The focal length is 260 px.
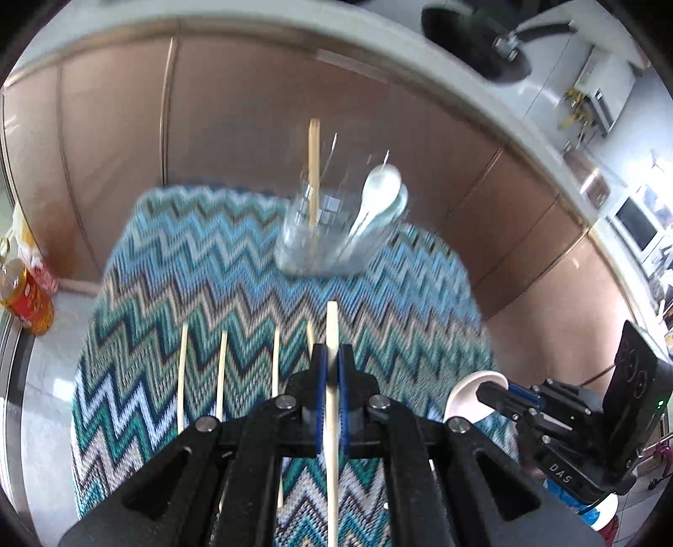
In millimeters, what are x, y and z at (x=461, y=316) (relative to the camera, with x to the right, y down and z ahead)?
(223, 57, 407)

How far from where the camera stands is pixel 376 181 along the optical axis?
0.304 metres

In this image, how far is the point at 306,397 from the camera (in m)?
0.084

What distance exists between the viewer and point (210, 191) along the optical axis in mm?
376

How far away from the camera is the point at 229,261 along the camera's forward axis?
314 mm

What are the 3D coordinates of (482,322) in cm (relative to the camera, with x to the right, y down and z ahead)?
(27.9, 7.3, 42.2)

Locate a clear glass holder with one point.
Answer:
(324, 236)

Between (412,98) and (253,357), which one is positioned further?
(412,98)

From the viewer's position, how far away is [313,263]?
32.2cm

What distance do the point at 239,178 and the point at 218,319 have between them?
0.827 ft

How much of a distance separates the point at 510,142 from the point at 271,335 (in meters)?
0.523

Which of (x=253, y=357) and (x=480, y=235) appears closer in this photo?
(x=253, y=357)

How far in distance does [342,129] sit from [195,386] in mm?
387

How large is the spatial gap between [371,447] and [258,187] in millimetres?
432

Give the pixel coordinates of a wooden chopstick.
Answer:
(332, 324)

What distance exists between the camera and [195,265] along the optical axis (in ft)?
0.956

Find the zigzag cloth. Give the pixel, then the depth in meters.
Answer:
(210, 274), 0.294 meters

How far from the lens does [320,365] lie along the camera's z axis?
0.349 feet

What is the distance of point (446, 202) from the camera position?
472mm

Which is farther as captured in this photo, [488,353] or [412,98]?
[488,353]
